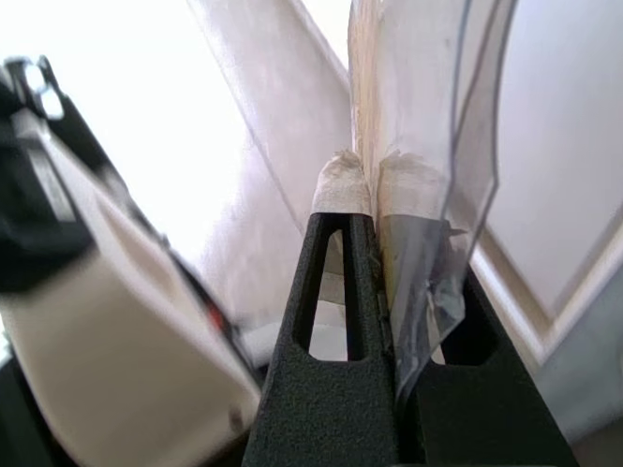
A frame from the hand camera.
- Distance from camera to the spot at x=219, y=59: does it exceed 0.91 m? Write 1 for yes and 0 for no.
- 1
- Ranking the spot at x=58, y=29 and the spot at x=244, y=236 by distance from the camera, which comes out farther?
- the spot at x=58, y=29
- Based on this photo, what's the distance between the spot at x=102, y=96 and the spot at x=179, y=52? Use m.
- 0.3 m
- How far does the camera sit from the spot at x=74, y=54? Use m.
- 2.0 m
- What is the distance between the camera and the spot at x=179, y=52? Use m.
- 1.9 m
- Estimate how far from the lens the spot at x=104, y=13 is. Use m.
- 2.1 m
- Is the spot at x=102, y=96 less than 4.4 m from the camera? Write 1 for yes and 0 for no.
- 1
